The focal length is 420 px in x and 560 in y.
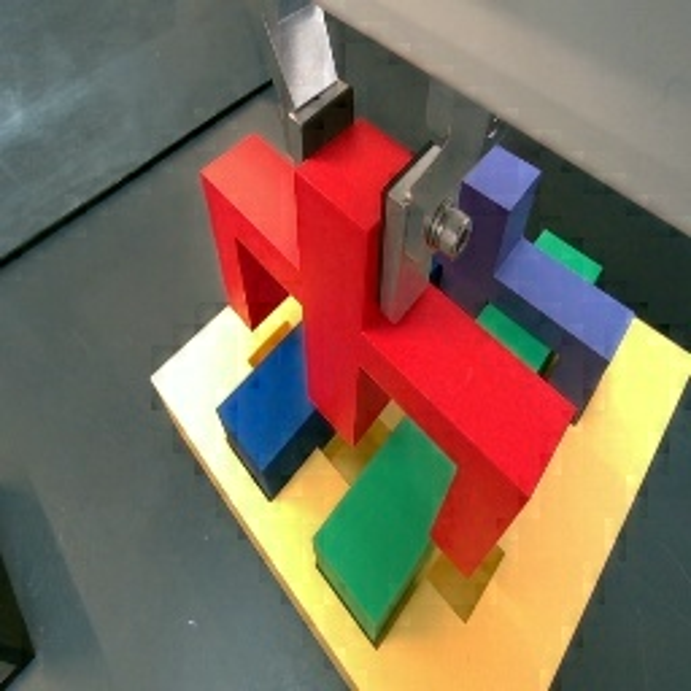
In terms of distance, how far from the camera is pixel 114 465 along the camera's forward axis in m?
0.29

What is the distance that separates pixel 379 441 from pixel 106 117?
0.37 metres

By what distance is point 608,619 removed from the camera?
0.23 meters

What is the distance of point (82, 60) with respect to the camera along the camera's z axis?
408 millimetres

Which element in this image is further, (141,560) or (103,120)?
(103,120)

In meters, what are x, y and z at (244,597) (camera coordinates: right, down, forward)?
(-0.055, 0.111, 0.245)

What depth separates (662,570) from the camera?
242mm

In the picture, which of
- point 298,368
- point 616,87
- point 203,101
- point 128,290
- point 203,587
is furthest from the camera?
point 203,101

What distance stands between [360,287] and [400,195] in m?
0.03

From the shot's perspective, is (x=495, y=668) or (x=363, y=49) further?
(x=363, y=49)

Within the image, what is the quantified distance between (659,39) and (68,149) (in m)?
0.47

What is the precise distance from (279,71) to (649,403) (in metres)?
0.23

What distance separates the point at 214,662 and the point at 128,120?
0.39 metres

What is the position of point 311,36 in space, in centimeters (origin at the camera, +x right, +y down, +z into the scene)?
(-0.8, -6.9, 12.4)

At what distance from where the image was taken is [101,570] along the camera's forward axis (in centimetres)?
25.5

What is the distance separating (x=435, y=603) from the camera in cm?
19.0

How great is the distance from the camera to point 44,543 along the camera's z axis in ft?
0.86

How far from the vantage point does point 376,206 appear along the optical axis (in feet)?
0.40

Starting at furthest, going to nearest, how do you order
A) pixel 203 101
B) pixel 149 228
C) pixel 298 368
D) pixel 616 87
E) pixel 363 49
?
pixel 203 101
pixel 363 49
pixel 149 228
pixel 298 368
pixel 616 87

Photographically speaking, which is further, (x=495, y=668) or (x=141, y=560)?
(x=141, y=560)

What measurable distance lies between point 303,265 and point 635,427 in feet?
0.64

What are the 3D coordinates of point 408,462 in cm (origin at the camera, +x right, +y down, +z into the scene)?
(3.3, 4.0, 19.3)

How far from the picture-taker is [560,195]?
329 millimetres
